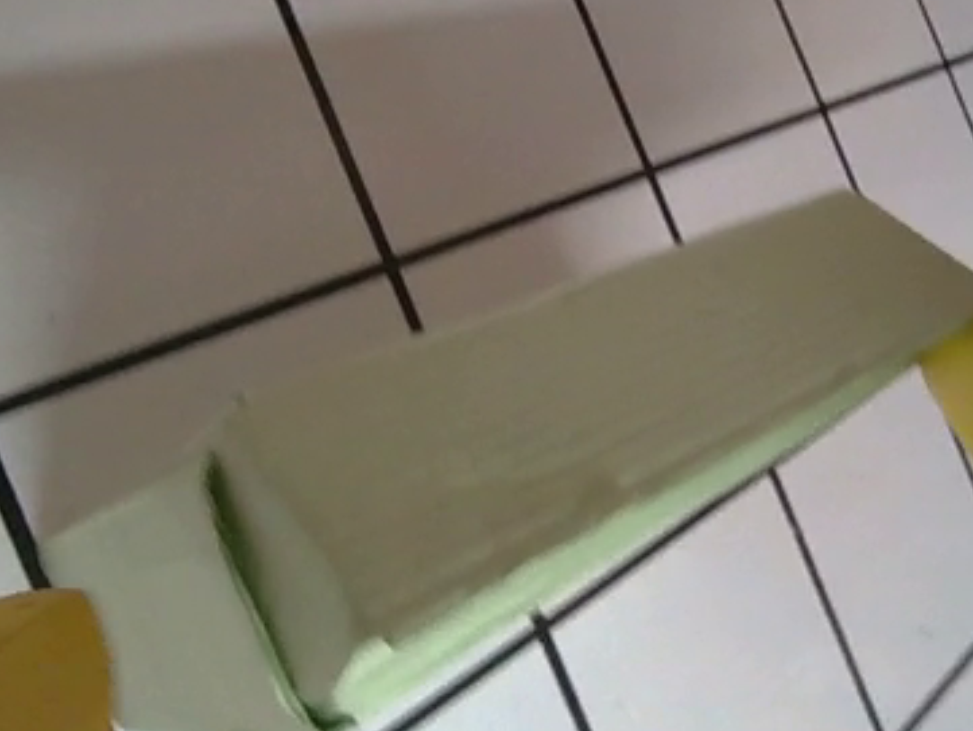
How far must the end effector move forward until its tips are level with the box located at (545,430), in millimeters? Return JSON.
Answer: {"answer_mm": 53}
